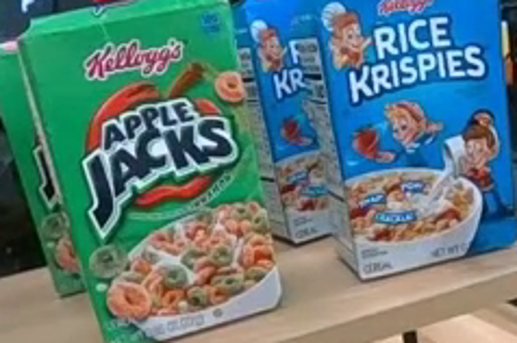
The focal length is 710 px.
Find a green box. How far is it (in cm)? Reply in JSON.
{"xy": [129, 66], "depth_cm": 25.8}
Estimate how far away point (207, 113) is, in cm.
27.1
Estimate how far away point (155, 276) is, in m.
0.276
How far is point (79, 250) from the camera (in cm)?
26.4
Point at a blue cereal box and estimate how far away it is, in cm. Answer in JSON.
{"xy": [405, 77], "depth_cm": 28.9}
